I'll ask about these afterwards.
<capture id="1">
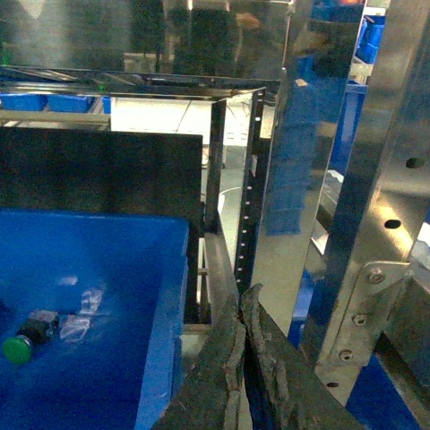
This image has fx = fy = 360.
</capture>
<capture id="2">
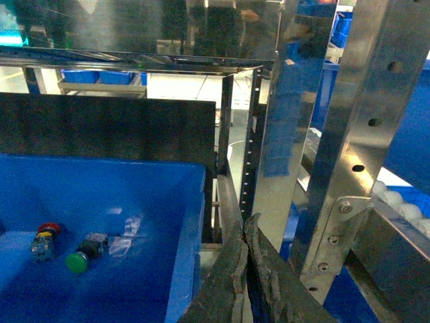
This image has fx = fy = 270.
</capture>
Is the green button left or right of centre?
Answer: Left
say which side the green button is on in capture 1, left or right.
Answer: Left
